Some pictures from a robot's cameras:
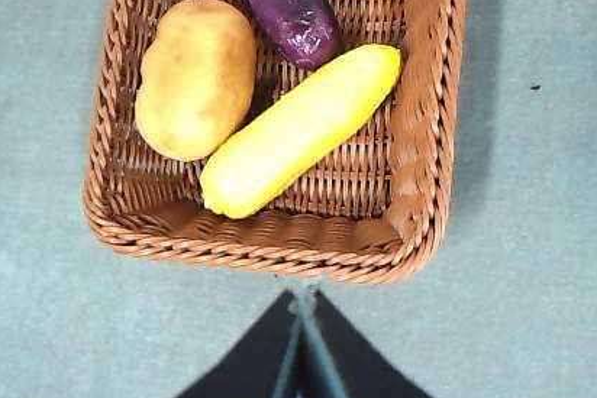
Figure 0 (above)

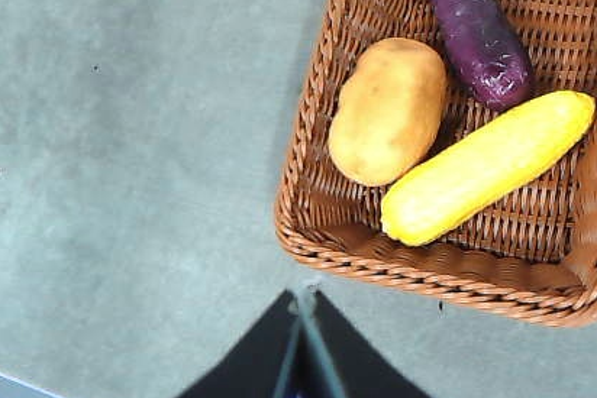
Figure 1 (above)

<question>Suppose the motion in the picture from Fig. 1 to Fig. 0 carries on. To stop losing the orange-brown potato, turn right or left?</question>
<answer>left</answer>
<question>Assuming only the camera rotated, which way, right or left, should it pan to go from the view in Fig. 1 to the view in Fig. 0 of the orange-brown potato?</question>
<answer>right</answer>
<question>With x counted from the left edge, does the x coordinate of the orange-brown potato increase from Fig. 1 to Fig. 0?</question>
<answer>no</answer>
